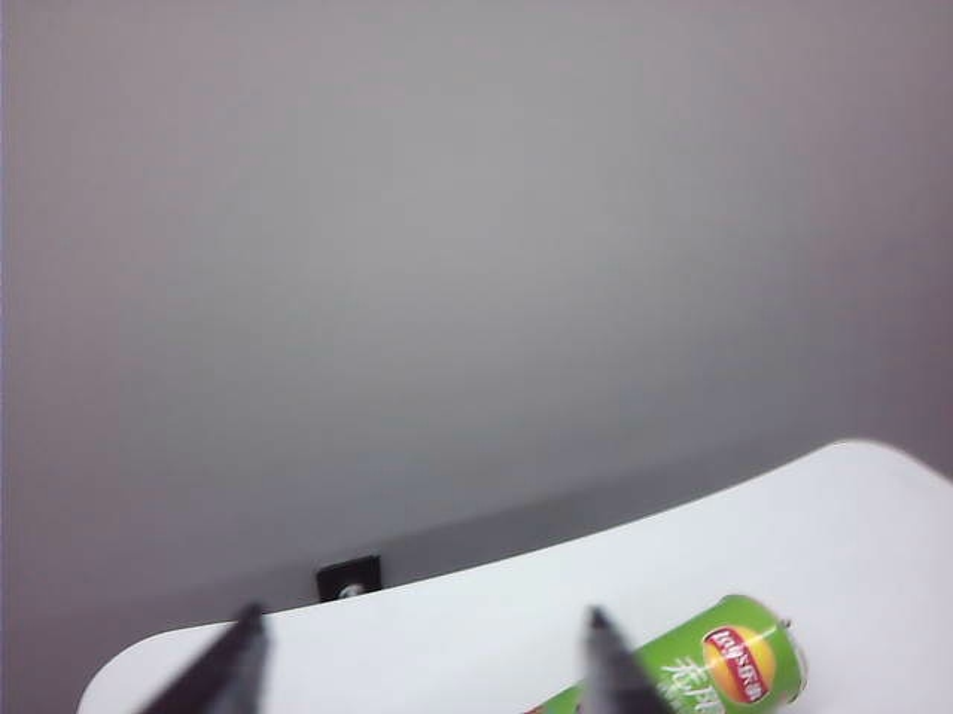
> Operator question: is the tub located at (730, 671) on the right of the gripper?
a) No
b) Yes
b
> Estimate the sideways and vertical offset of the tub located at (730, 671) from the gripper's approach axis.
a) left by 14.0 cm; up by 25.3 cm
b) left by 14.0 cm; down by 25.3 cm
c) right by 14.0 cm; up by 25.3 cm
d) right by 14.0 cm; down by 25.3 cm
d
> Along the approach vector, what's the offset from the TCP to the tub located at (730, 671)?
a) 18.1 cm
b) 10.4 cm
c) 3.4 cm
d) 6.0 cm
a
